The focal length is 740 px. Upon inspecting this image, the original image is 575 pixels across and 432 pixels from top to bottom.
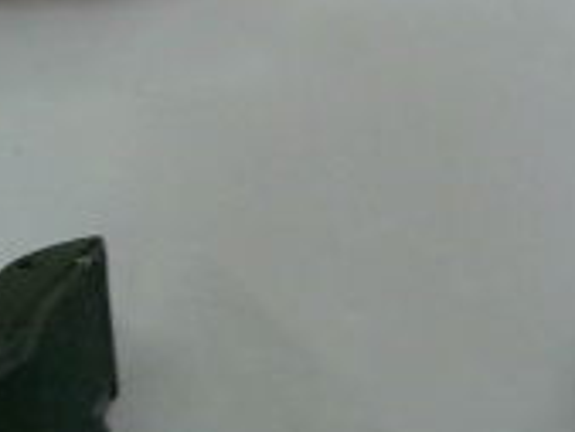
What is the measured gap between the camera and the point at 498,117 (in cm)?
14.2

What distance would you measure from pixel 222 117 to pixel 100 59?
2.9cm

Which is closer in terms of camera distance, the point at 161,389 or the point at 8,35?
the point at 161,389

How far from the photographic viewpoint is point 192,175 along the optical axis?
5.40 inches

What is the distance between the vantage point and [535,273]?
126 mm

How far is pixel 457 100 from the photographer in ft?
0.473

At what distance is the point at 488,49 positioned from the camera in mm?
150

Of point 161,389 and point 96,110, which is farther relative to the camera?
point 96,110

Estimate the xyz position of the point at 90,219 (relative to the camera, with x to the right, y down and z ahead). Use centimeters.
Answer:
(-3.2, 0.1, 12.5)

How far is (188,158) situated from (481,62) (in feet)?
0.203

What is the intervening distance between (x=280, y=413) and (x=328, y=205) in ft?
0.125

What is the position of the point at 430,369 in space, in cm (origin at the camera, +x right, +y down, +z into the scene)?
(2.3, 2.5, 11.9)

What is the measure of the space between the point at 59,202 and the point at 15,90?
0.030 metres

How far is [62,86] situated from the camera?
148 mm

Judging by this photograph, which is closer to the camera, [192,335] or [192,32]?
[192,335]

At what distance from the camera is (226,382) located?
0.118m

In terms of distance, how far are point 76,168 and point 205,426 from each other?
5.4 centimetres

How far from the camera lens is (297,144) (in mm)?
140

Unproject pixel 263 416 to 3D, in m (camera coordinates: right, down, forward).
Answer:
(-0.004, 0.031, 0.116)

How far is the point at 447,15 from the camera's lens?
0.509ft

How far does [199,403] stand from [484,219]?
58mm
